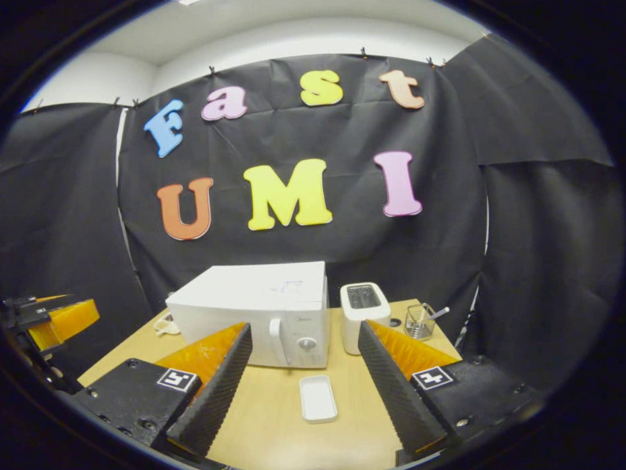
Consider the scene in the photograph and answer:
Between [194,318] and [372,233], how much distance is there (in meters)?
0.73

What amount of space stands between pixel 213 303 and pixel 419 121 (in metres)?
1.09

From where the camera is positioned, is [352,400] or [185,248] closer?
[352,400]

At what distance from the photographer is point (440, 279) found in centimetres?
87.4

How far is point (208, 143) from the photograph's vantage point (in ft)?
2.69

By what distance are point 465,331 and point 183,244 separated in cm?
173.4

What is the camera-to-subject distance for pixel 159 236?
35.12 inches

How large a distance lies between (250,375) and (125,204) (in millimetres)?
1174

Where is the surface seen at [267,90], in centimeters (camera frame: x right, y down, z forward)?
(-19.8, -78.7, 79.5)

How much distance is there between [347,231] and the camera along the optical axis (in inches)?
34.77

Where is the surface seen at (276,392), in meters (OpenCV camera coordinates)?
(-0.080, 0.441, 0.394)

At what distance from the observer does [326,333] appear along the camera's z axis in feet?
1.59

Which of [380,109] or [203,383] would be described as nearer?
[203,383]

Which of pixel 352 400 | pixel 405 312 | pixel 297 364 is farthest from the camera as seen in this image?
pixel 405 312

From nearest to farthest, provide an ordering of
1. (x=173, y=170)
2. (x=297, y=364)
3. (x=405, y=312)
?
(x=297, y=364)
(x=405, y=312)
(x=173, y=170)

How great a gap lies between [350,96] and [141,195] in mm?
1184

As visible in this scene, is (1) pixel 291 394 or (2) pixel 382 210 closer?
(1) pixel 291 394

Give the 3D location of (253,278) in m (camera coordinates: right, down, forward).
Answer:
(-0.171, 0.142, 0.592)

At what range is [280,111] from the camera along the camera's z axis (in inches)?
32.25

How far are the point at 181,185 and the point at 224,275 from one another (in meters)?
0.58

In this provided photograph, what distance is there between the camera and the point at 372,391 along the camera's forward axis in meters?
0.37

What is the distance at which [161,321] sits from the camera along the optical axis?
68.9 centimetres

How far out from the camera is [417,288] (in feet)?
2.94
